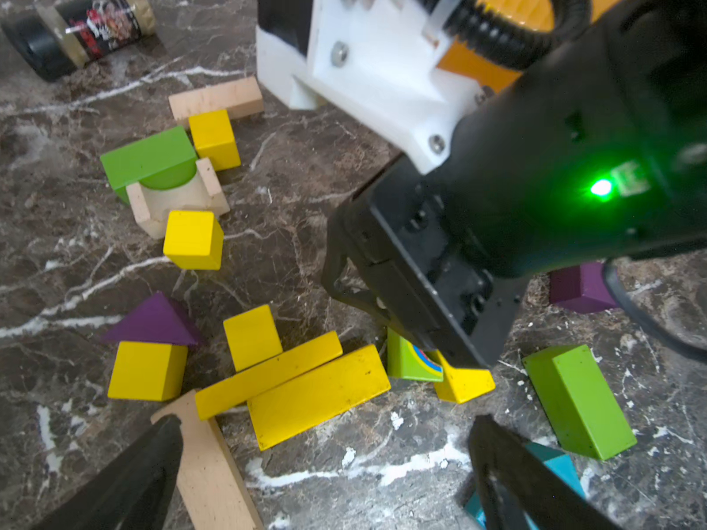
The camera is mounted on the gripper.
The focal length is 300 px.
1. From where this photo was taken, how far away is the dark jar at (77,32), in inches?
Maybe 9 in.
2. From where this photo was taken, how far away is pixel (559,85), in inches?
Maybe 3 in.
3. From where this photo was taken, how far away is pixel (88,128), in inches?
Maybe 9 in.
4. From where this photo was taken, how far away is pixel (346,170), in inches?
Maybe 10 in.
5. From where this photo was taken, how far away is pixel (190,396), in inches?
Maybe 7 in.
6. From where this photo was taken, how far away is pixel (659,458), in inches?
Maybe 9 in.
